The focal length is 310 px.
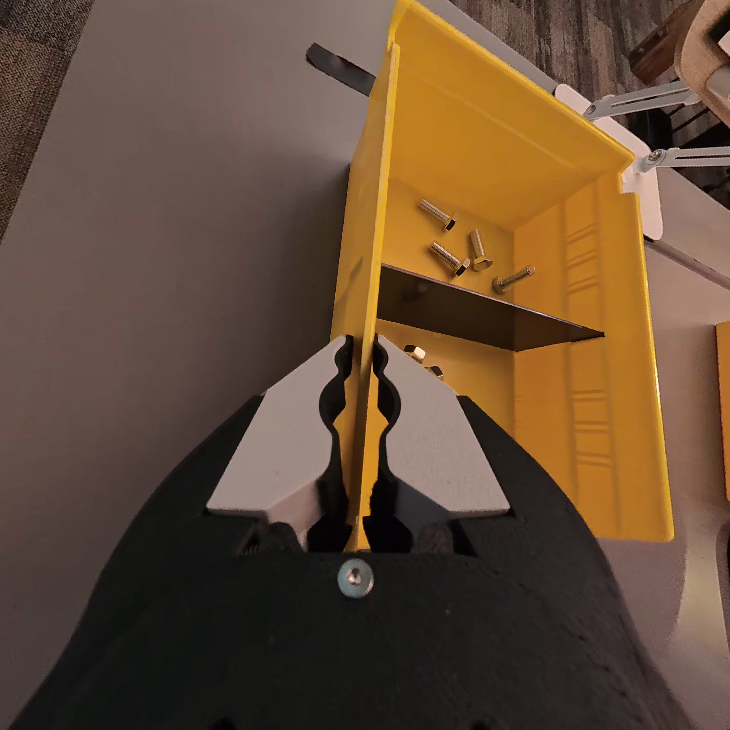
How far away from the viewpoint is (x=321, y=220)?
240 mm

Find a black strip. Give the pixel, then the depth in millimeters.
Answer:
(340, 65), 270 millimeters

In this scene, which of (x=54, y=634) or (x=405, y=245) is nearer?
(x=54, y=634)

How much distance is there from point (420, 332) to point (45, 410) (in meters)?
0.24

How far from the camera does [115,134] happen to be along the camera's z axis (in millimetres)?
192

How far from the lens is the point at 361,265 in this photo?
6.11 inches

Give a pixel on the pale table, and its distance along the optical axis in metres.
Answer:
(178, 237), 0.197 metres

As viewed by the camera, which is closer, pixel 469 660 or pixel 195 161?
pixel 469 660

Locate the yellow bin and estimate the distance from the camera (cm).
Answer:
(474, 130), 22.6 cm

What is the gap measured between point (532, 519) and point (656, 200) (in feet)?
2.07

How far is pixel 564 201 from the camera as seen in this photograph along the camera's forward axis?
27.9cm

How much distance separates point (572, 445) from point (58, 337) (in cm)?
34.6

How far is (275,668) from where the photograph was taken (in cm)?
4.1

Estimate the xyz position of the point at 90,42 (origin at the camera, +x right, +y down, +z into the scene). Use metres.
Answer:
(-0.174, -0.205, 0.195)

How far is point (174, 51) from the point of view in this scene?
0.21m

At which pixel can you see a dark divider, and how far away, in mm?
[494, 312], 212 mm

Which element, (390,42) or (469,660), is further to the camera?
(390,42)

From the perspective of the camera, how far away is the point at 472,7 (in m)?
1.57

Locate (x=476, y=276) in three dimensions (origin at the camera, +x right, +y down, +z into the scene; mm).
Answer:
(106, -84, 291)

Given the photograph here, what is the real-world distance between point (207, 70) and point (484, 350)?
305mm

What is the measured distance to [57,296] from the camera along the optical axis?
0.554 ft
